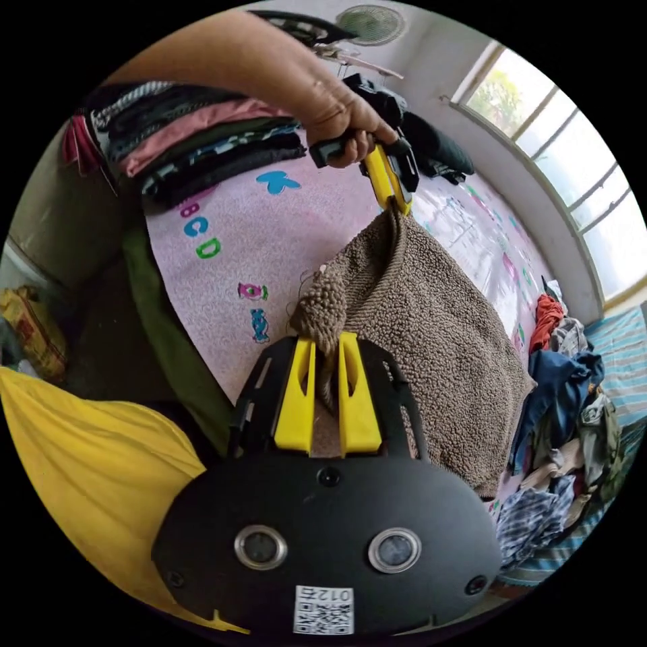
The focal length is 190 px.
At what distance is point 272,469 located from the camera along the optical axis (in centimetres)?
4.5

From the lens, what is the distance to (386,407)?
2.78 inches

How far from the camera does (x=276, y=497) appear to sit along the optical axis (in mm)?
39

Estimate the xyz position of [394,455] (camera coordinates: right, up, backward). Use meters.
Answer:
(0.024, -0.043, -0.054)

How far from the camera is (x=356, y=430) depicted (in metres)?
0.06

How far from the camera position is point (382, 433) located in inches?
2.42

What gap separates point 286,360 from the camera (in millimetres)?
92

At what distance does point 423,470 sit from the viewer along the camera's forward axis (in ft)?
0.14

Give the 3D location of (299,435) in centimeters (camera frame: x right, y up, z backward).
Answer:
(-0.9, -3.8, -6.1)

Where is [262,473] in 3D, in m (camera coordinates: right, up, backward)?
(-0.018, -0.042, -0.044)

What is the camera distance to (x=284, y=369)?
0.287ft

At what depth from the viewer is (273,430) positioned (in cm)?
6.2

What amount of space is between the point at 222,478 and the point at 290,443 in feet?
0.08

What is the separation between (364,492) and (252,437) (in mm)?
42
